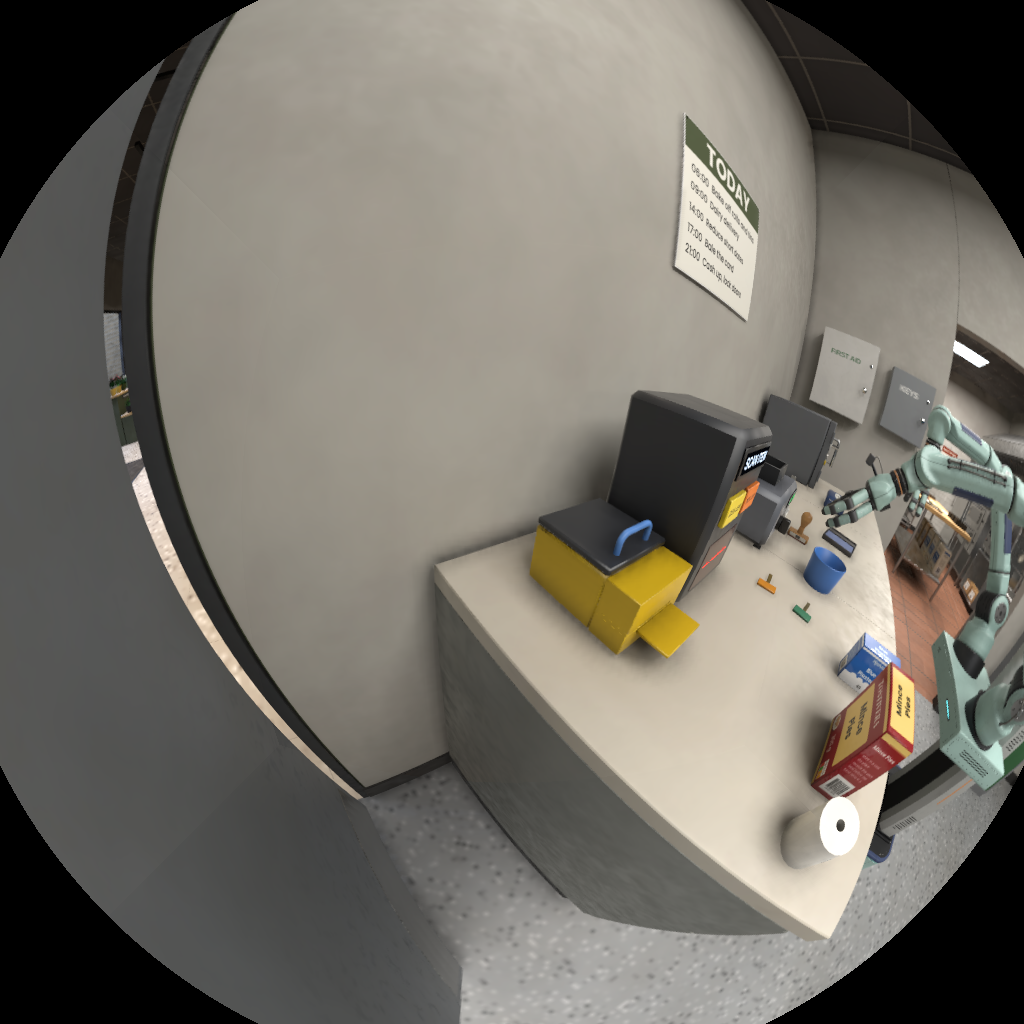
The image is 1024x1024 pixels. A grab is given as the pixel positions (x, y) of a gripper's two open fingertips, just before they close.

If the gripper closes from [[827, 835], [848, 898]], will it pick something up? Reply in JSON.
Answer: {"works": false, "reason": "finger_hits_object"}

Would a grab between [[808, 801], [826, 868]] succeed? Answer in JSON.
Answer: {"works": true}

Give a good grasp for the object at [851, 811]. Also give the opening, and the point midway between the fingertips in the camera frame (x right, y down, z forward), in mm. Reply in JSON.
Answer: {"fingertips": [[811, 800], [822, 870]], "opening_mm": 83, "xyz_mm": [288, 304, 120]}

